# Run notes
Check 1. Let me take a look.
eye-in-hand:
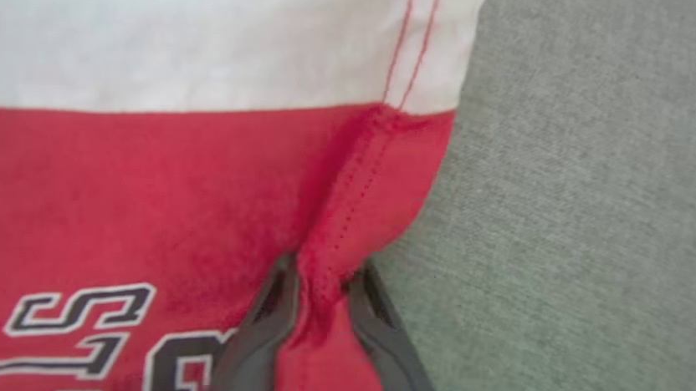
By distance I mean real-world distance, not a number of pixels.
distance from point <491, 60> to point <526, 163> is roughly 3.1 cm
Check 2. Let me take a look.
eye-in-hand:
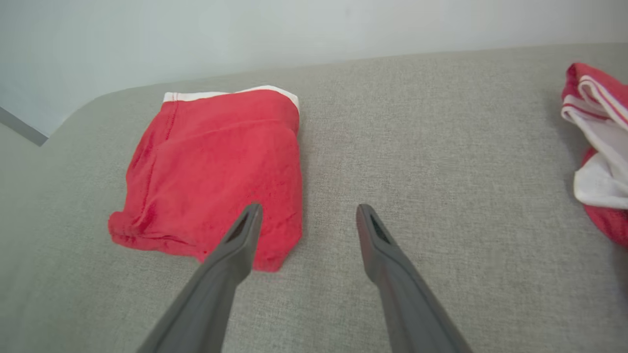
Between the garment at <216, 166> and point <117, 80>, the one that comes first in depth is the garment at <216, 166>.
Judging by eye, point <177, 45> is 55.5 cm from the camera.
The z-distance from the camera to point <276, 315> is 16.5 cm.
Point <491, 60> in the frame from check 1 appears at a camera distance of 11.8 cm.
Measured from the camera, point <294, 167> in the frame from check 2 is 18.8 cm away.
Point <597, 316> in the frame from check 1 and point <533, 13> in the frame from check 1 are 8.7 cm apart.
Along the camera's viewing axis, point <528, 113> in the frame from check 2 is 20.3 cm out.
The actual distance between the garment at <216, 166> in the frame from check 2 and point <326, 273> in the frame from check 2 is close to 11.3 cm.
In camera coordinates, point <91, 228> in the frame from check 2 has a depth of 26.0 cm.
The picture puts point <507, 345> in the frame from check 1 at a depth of 10.2 cm.
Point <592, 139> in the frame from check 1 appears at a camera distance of 11.7 cm.
